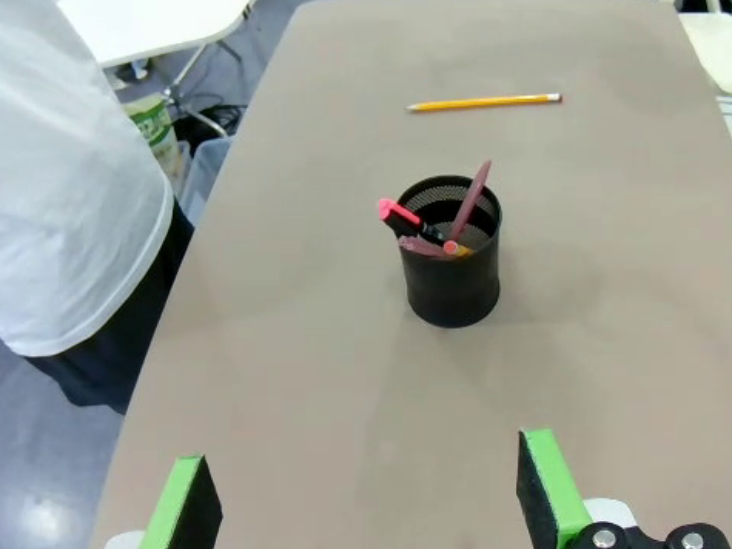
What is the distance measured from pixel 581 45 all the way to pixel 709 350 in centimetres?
45.3

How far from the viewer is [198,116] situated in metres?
2.10

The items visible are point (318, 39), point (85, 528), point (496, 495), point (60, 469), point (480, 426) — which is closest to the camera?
point (496, 495)

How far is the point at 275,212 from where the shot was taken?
58.9 centimetres

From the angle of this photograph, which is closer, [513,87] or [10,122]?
[10,122]

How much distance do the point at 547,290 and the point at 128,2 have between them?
1112mm

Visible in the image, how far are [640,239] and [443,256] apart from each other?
0.738ft

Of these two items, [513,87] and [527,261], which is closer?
[527,261]

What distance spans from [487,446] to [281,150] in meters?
0.41

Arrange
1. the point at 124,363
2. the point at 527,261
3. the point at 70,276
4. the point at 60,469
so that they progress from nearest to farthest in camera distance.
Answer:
the point at 527,261 < the point at 70,276 < the point at 124,363 < the point at 60,469

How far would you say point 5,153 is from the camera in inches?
17.72

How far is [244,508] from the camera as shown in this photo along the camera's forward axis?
413 millimetres

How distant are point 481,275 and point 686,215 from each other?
0.815 feet

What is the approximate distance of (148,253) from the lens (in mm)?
644

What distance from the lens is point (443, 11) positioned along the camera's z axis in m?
0.77

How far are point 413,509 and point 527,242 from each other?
10.33 inches

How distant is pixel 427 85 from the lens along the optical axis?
665 millimetres

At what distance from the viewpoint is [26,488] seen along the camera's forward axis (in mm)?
1492

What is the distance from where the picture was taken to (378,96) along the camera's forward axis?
671 mm

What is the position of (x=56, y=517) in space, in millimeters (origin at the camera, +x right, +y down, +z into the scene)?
(-955, 737, 1421)

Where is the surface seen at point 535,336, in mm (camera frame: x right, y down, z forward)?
(142, 51, 452)

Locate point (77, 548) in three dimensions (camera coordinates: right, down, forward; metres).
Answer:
(-0.850, 0.797, 1.354)

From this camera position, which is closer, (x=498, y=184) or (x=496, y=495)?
(x=496, y=495)
